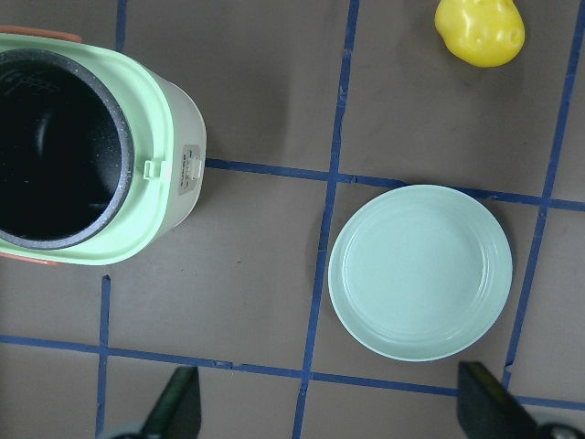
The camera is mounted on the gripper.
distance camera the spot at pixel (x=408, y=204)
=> I'd say 46.4 cm.
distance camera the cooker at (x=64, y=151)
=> I'd say 40.2 cm.
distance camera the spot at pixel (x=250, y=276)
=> I'd say 49.3 cm.
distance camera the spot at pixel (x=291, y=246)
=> I'd say 48.6 cm.
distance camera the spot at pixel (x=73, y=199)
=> I'd say 39.4 cm.
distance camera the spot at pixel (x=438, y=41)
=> I'd say 44.6 cm.
